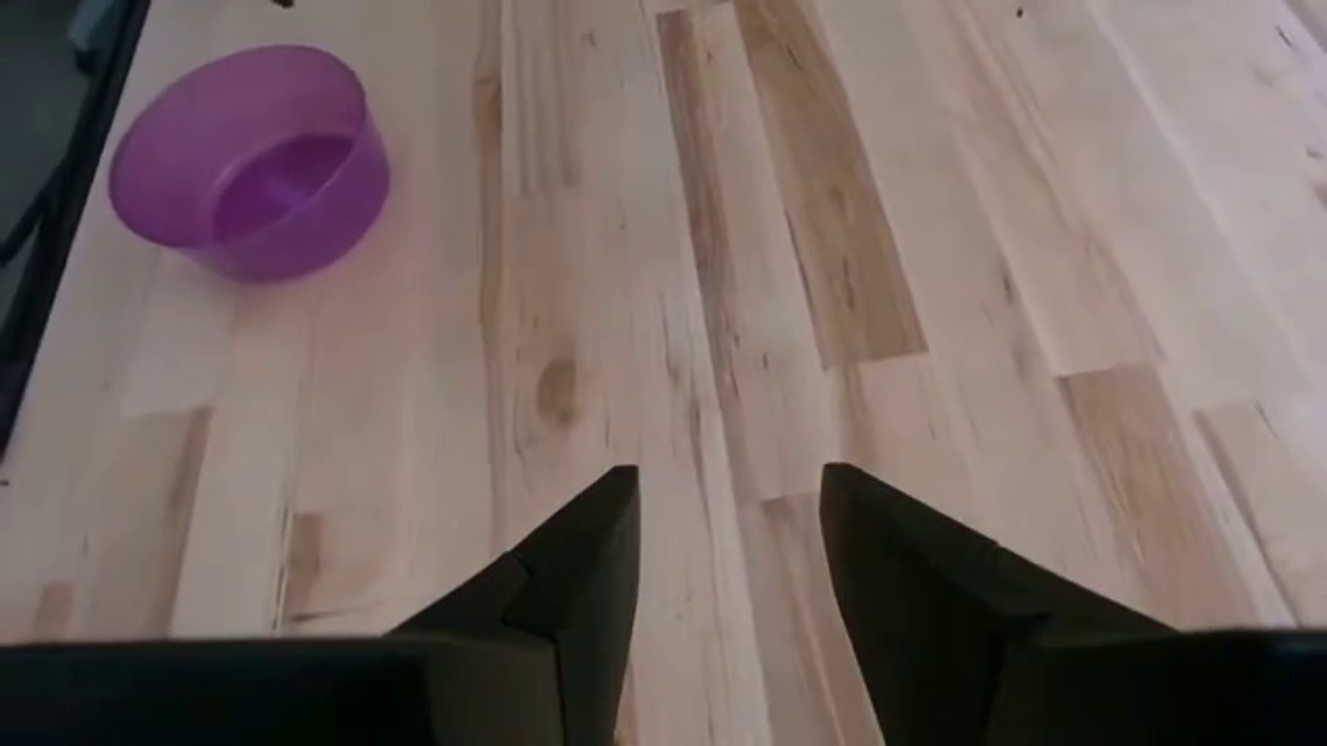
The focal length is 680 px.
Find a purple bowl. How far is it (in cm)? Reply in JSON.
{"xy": [251, 175], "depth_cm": 35.4}
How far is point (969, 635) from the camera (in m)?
0.064
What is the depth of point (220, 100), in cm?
33.8
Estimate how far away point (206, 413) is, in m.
0.300
